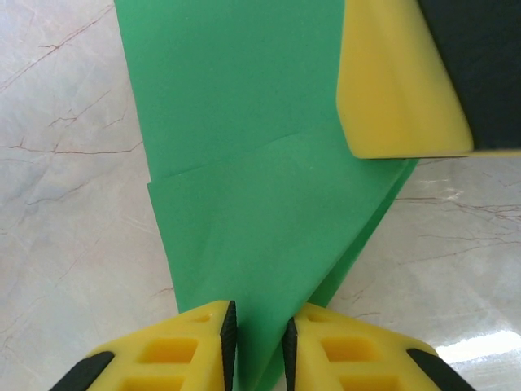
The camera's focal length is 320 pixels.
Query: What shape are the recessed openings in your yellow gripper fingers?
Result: They are roughly four-sided with rounded corners.
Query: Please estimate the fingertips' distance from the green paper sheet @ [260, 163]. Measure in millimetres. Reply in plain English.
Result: Straight-line range from the fingertips to the green paper sheet @ [260, 163]: 46 mm.
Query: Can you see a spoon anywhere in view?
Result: No, I don't see a spoon anywhere in view.
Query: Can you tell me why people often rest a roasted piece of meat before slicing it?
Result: Resting it helps the meat hold on to more of its juices when it is cut.
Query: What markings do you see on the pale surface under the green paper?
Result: It has thin, irregular reddish-brown veins, like marble.
